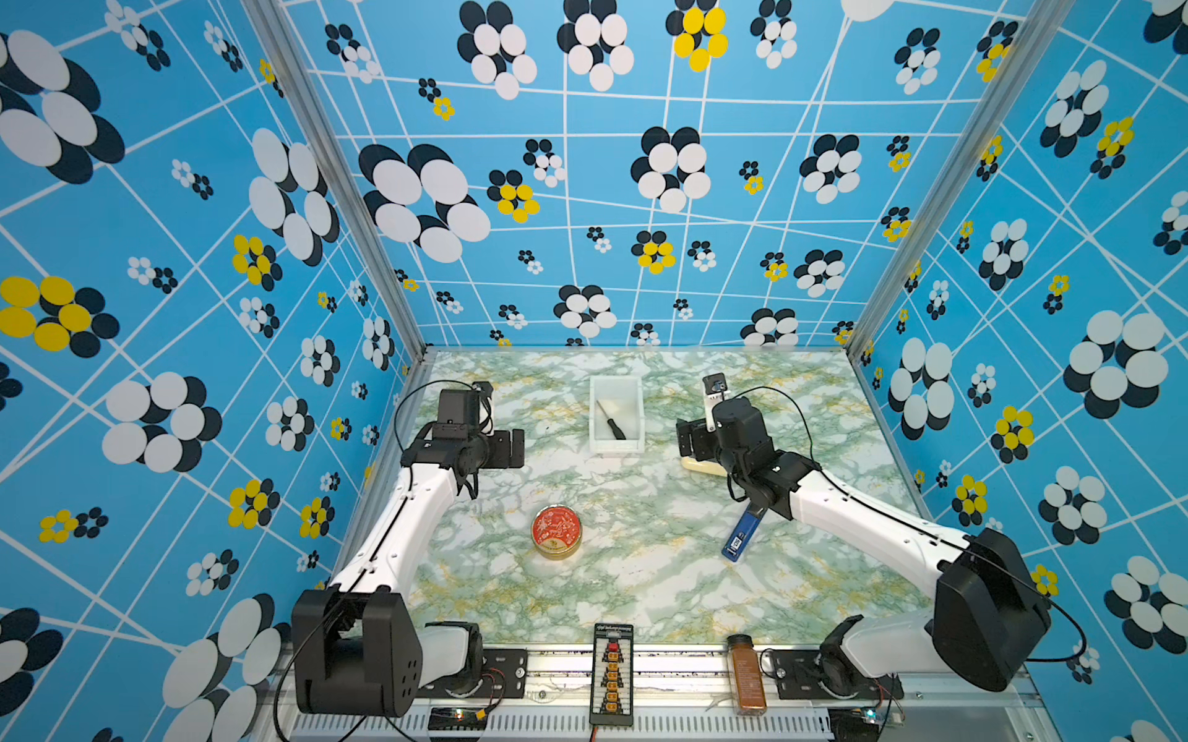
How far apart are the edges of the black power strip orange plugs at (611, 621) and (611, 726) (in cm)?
14.4
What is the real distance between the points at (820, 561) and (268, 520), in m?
0.97
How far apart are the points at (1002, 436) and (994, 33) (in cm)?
66.0
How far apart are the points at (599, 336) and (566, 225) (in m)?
0.33
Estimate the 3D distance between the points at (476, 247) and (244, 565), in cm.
72.7
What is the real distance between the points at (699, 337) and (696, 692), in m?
0.82
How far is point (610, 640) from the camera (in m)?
0.78
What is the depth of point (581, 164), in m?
0.91
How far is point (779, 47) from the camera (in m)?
0.75
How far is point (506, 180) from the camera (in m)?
0.92
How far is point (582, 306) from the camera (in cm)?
116.5
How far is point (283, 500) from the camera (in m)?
0.77
